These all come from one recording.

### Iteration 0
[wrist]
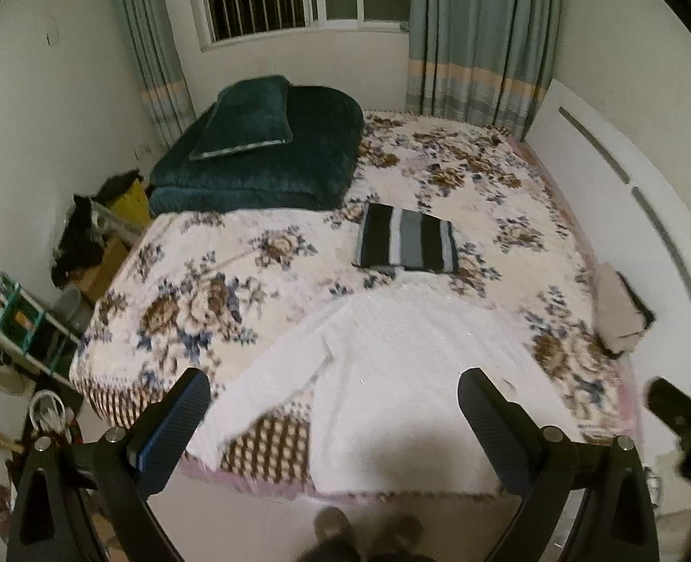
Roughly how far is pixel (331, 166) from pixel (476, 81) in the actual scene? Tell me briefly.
About 46.5in.

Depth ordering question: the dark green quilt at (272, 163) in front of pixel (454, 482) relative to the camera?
No

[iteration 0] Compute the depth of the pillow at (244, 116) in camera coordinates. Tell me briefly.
It's roughly 40.8in from the lens.


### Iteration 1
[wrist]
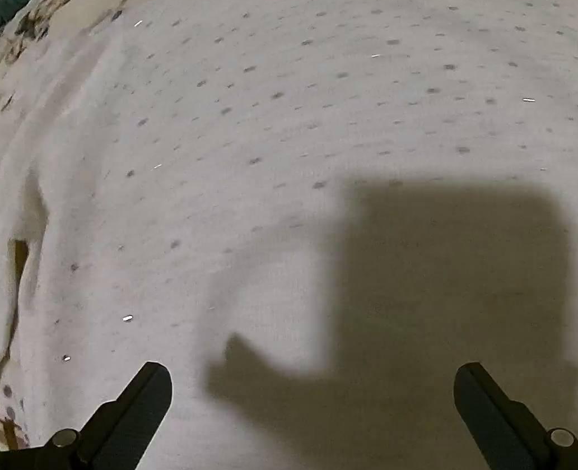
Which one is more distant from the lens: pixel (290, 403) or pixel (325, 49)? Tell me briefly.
Pixel (325, 49) is further away.

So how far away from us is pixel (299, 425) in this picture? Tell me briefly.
Around 5.3in.

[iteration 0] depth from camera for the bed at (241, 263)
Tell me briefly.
The bed at (241, 263) sits about 35.3in away.

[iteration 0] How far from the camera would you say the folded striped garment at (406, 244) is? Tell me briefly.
About 34.7in from the camera.


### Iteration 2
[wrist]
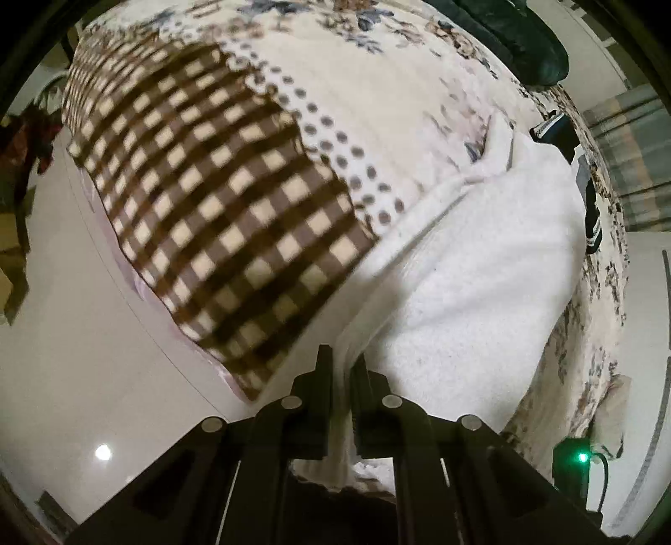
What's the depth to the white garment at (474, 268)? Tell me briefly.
Estimated at 7.2in.


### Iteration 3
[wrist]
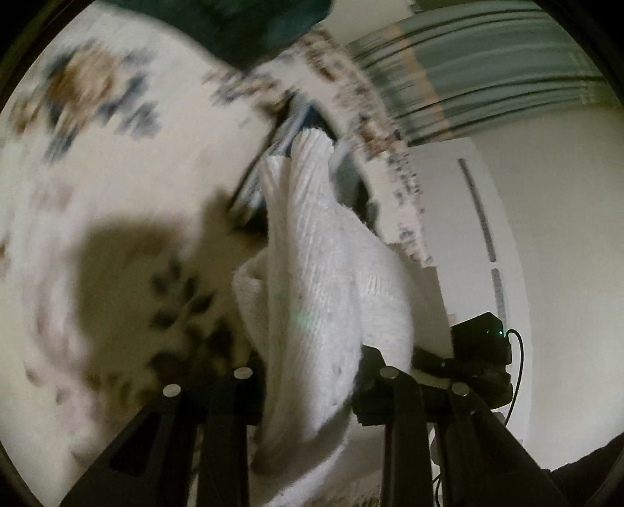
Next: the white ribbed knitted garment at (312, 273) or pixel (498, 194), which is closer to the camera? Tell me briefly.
The nearer one is the white ribbed knitted garment at (312, 273).

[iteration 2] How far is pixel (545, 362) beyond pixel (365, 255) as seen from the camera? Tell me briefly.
Roughly 3.2in farther from the camera.

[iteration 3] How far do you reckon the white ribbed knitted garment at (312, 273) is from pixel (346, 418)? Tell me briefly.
Close to 2.2in.

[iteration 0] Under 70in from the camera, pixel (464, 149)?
Yes

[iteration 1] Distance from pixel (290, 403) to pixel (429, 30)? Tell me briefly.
Estimated: 8.4in.

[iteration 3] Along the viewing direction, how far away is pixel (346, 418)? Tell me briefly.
That's 2.9in.

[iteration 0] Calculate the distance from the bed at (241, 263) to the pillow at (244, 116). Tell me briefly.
About 24.6in apart.

